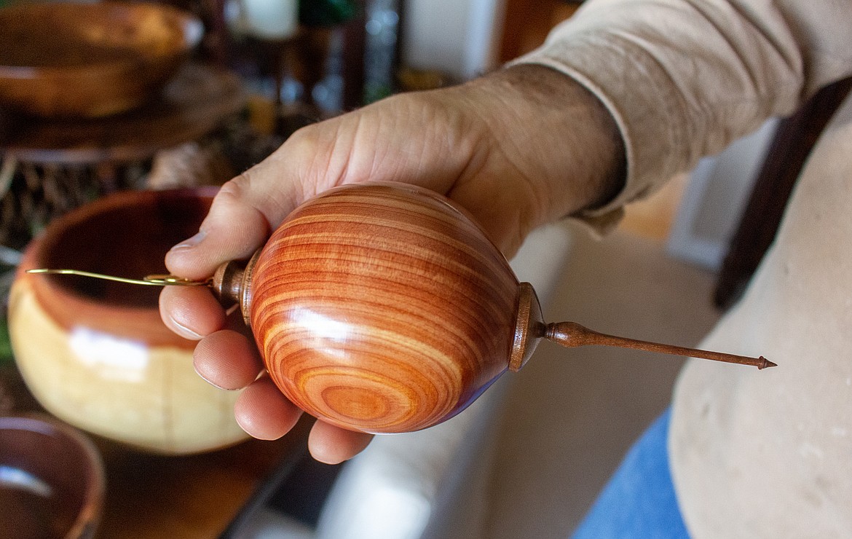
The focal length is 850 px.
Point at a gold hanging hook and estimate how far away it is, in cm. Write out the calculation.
Pixel: (132, 281)
Edges: (26, 271), (209, 285)
Span in the image = √((209 − 26)² + (285 − 271)²) = 184 px
Real span ≈ 6.8 cm
Depth = focal length × real span / span in the image = 850 × 6.8 / 184 = 31.4 cm
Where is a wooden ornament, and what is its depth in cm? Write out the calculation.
Pixel: (392, 311)
Edges: (213, 281), (767, 363)
Span in the image = √((767 − 213)² + (363 − 281)²) = 560 px
Real span ≈ 18.3 cm
Depth = focal length × real span / span in the image = 850 × 18.3 / 560 = 27.8 cm
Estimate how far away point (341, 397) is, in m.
0.282
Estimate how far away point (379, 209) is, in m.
0.285
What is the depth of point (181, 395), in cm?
37.1
